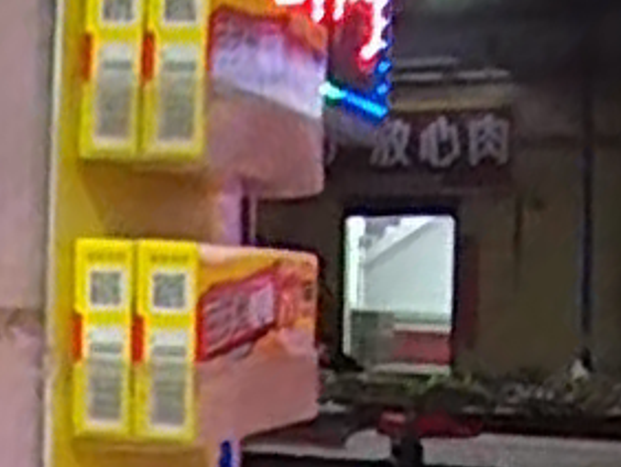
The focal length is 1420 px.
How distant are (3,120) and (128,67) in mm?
54

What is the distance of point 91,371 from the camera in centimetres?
51.9

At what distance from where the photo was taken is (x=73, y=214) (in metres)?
0.53

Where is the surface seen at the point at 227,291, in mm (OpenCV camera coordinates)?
(-32, 22, 545)

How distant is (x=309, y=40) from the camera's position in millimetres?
619

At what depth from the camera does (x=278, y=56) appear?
591mm

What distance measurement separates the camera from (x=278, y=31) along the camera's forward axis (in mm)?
592

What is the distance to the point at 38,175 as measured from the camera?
510 mm

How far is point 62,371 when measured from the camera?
1.698 feet

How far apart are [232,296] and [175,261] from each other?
38mm

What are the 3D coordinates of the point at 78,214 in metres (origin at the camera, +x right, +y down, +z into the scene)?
(-0.087, -0.007, 0.531)

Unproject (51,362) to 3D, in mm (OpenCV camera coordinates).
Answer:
(-95, 47, 516)

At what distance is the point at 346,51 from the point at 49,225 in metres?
1.20

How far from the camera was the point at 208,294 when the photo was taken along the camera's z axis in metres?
0.53

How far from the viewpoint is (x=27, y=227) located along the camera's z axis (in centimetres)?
50.4

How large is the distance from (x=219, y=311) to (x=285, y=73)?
0.377ft
